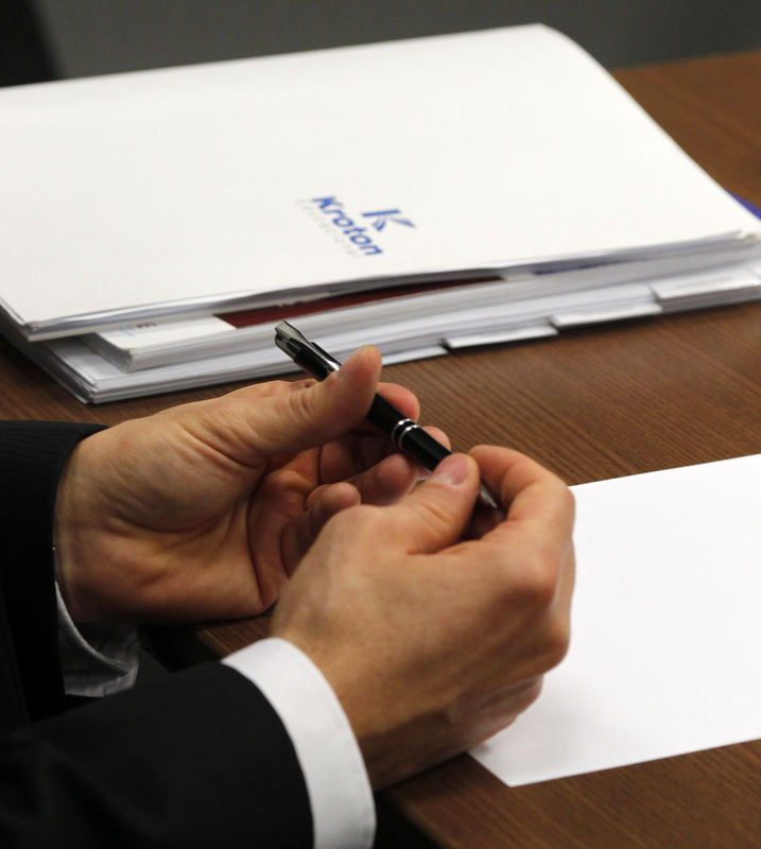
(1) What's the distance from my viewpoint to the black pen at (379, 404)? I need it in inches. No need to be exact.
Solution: Roughly 29 inches from the viewpoint.
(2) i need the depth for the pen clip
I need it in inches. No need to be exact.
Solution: About 29 inches.
